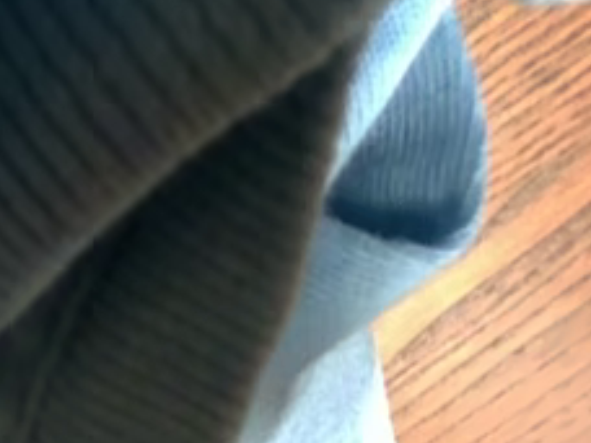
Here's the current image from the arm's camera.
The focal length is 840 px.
Comparing point 123,301 with point 506,392, the nearer to the camera is point 123,301.
Point 185,55 lies at roughly 0.065 meters from the camera.
Of point 299,154 and point 550,34, the one sitting further away is point 550,34.
From the lens, point 110,73 is about 0.064 meters away.
From the viewpoint of this photo, point 167,110 is 0.067 meters away.
